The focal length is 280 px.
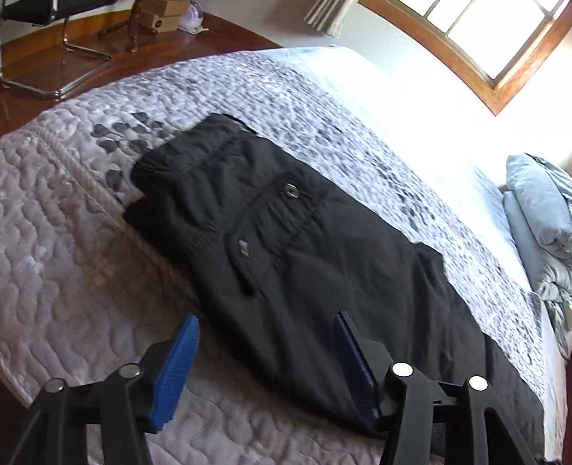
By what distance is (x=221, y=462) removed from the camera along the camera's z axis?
135mm

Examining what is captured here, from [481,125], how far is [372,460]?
2.21 meters

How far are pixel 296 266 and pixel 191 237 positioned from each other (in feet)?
0.29

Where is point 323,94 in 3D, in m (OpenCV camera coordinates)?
(0.100, -0.349, 0.629)

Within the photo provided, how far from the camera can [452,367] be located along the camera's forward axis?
0.24m

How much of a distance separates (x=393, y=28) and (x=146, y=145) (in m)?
2.04

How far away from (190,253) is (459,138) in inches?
86.05

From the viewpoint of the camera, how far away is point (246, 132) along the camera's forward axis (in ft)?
0.81

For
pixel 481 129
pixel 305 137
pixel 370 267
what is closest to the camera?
pixel 370 267

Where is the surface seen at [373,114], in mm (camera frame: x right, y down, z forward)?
(276, -369, 772)

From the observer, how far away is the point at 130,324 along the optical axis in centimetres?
15.8

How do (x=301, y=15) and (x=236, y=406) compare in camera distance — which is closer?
(x=236, y=406)

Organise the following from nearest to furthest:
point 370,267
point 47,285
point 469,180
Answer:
point 47,285 → point 370,267 → point 469,180

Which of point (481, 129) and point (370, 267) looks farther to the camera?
point (481, 129)

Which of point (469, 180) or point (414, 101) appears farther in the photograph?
point (414, 101)

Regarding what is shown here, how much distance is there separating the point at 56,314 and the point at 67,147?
0.16 meters

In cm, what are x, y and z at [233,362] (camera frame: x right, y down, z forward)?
(-3.8, 9.6, 18.4)

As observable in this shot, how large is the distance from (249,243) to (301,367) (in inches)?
3.66

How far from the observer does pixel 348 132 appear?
1.782 feet

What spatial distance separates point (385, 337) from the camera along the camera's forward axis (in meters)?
0.22

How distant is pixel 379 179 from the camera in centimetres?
48.6

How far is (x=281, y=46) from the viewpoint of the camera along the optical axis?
1.86 meters

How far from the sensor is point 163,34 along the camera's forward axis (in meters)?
1.58
